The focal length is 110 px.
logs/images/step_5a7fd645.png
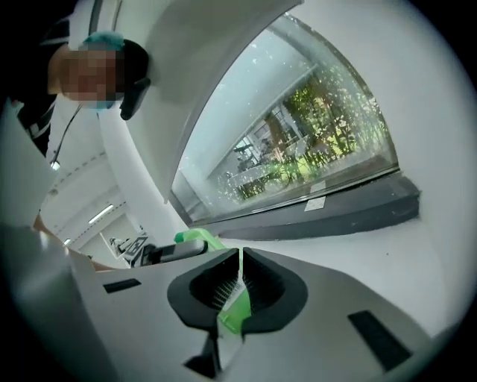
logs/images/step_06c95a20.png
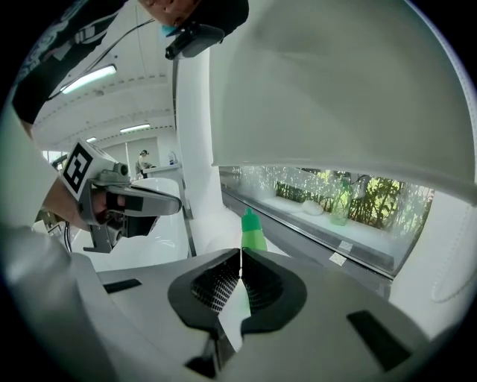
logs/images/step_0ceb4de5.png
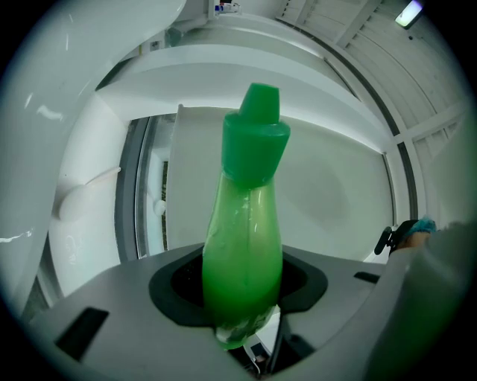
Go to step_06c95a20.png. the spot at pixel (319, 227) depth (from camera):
40 cm
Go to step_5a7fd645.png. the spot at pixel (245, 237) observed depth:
37 cm
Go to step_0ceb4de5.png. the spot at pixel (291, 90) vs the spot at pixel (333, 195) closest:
the spot at pixel (333, 195)
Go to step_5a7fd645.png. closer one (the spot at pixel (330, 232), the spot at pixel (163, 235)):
the spot at pixel (330, 232)
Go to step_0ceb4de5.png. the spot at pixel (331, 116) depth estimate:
27 cm
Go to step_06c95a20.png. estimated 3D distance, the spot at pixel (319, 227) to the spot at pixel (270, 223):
22 cm
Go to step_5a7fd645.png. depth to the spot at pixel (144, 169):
56 cm
